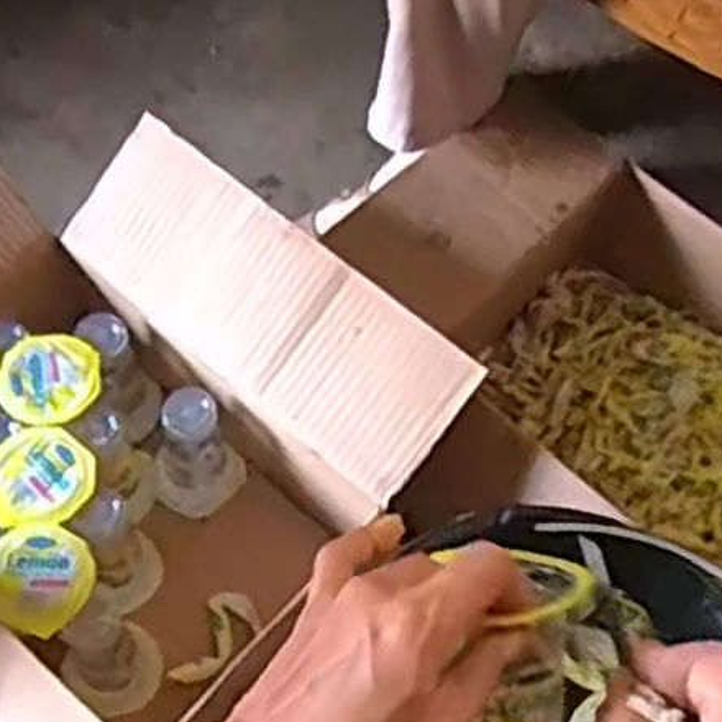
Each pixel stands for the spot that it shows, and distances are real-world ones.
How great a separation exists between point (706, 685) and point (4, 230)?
25.15 inches

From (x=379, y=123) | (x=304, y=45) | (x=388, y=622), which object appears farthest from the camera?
(x=304, y=45)

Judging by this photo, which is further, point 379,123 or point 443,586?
point 379,123

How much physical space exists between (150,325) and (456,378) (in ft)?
0.773

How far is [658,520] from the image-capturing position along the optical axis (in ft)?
2.954

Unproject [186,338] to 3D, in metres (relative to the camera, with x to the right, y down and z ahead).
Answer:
(-0.127, -0.016, 0.853)

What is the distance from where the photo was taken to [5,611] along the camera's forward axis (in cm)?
75.2

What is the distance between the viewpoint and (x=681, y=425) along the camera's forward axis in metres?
0.920

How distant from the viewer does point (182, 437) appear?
846 mm

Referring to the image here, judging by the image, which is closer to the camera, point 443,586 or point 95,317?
point 443,586

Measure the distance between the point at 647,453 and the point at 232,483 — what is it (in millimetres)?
318

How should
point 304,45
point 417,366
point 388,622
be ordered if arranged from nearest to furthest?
1. point 388,622
2. point 417,366
3. point 304,45

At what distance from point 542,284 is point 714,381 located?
17.2 centimetres

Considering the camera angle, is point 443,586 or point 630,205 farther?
point 630,205

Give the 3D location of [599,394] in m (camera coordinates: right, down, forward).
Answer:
(0.186, 0.028, 0.949)

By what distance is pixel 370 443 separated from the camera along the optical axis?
81.1 cm

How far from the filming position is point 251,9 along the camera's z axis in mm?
1124

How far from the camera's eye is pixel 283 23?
1125mm

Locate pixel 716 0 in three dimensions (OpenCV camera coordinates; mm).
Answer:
(223, -227, 794)

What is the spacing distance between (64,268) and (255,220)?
0.519ft

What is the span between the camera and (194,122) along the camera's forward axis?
3.588ft

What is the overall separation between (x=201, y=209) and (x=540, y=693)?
0.512 meters

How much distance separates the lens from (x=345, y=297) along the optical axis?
0.826 meters
